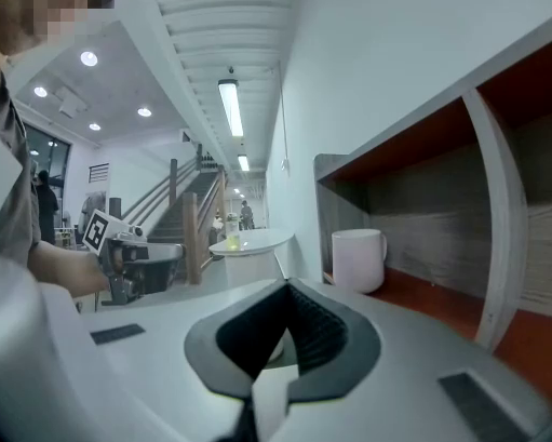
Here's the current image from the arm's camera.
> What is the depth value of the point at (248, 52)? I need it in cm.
From the lens, the point at (248, 52) is about 115.3 centimetres away.
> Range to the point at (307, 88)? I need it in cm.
The camera sees the point at (307, 88) at a depth of 68.8 centimetres.
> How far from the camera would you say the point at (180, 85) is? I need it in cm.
The distance from the camera to the point at (180, 85) is 128.9 centimetres.
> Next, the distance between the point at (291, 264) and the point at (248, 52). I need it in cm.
Measured point to point, the point at (291, 264) and the point at (248, 52) are 224.4 centimetres apart.
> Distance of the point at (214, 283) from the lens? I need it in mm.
In this image, the depth of the point at (214, 283) is roughly 2276 millimetres.
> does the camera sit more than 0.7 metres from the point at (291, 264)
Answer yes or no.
yes
